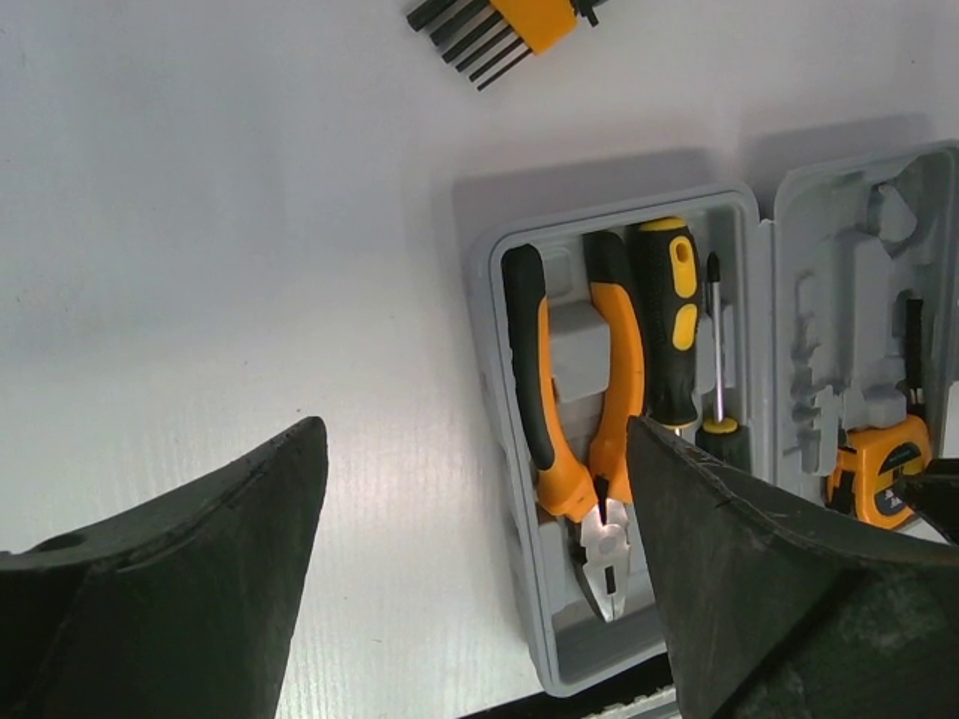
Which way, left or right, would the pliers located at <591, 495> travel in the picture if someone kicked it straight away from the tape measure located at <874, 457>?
left
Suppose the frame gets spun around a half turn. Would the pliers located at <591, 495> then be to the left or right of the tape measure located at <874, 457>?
right
